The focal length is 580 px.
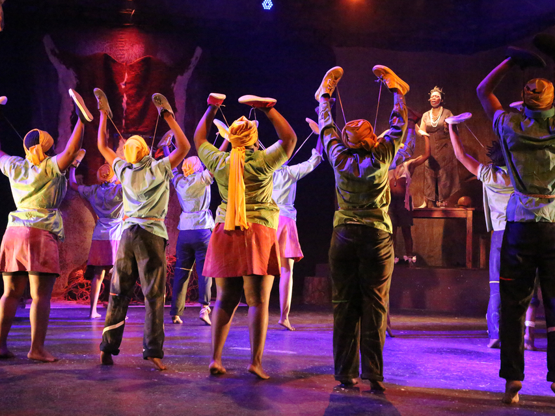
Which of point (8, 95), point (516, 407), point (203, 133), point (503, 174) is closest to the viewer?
point (516, 407)

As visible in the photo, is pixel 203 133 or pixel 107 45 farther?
pixel 107 45

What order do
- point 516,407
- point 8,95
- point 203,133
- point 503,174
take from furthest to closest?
point 8,95 > point 503,174 > point 203,133 > point 516,407

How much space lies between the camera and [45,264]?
403 centimetres

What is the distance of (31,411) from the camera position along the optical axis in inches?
110

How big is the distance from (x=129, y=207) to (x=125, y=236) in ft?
0.73

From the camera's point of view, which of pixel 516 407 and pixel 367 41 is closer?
pixel 516 407

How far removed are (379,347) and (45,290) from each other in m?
2.35

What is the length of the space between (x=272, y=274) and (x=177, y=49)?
5.51m

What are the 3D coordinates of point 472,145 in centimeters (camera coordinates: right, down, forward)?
(290, -94, 870)

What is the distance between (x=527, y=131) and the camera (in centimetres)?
319

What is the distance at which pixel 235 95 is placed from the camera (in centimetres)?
848

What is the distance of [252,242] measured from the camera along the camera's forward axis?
3.64m

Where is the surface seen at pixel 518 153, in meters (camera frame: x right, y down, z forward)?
(1.33, -0.30, 3.22)

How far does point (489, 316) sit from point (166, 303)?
15.7 feet

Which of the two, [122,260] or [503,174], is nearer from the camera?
[122,260]

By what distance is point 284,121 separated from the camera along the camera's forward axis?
3716 millimetres

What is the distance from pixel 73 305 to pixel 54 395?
472cm

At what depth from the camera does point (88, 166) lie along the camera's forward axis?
314 inches

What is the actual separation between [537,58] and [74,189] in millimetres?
5103

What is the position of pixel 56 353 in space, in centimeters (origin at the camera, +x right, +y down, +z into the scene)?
(-163, 108, 427)

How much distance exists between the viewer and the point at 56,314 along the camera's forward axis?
669 centimetres

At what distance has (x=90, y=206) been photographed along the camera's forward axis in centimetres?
809
